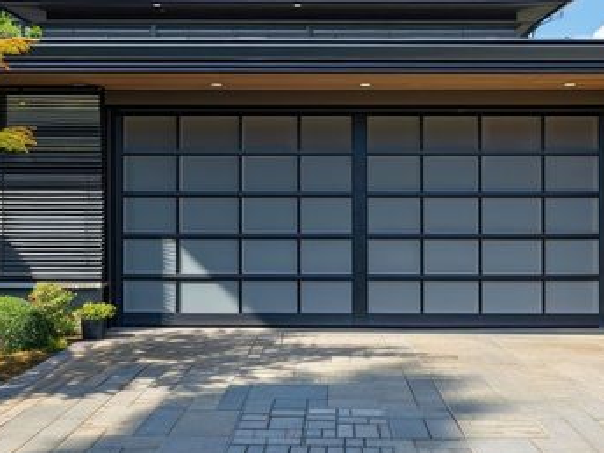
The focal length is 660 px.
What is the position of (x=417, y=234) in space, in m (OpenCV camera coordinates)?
(1.74, 0.11, 10.12)

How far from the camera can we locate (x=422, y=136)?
10.1 metres

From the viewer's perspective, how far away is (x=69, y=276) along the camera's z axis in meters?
9.55

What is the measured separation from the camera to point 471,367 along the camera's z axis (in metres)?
7.90

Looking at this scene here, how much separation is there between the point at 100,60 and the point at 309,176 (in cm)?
349

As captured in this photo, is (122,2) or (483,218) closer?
(483,218)

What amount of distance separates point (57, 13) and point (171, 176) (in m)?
5.47

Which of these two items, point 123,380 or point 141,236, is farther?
point 141,236

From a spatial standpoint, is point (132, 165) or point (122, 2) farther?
point (122, 2)

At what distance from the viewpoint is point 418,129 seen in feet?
33.0

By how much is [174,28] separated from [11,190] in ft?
17.5

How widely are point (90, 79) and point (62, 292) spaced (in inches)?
115

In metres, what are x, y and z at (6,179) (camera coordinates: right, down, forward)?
(-4.24, -0.68, 9.49)

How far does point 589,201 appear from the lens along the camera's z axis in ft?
32.9

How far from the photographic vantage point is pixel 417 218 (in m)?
10.1

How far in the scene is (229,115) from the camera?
33.0ft

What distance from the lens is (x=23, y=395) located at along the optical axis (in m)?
6.78

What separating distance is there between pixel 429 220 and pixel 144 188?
4.37 meters

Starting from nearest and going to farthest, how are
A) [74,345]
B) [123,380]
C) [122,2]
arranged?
[123,380] < [74,345] < [122,2]

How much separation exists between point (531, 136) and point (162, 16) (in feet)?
25.1

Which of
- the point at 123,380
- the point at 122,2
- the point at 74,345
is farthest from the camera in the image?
the point at 122,2

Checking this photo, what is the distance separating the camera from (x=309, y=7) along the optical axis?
42.8 feet

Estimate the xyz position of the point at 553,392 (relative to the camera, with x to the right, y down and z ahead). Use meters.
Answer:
(2.55, 1.67, 6.86)
